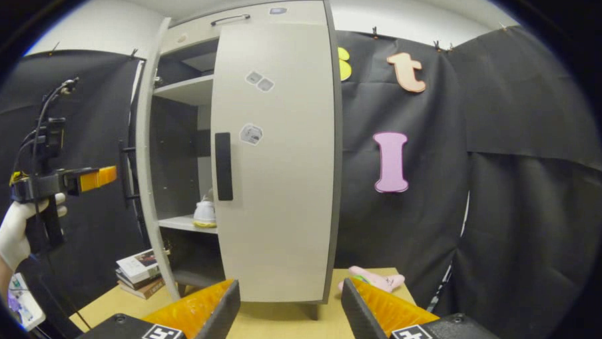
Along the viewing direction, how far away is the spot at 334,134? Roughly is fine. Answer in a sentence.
From where the picture was taken, the spot at 334,134 is about 44 centimeters away.

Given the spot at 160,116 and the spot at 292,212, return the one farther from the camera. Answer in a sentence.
Checking the spot at 160,116 against the spot at 292,212, the farther from the camera turns out to be the spot at 160,116.

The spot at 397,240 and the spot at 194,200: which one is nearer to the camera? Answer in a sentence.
Comparing the spot at 397,240 with the spot at 194,200, the nearer to the camera is the spot at 194,200.

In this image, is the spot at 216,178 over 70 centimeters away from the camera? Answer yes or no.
No

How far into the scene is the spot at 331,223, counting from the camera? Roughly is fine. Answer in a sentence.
The estimated depth of the spot at 331,223 from the camera is 47 centimeters.

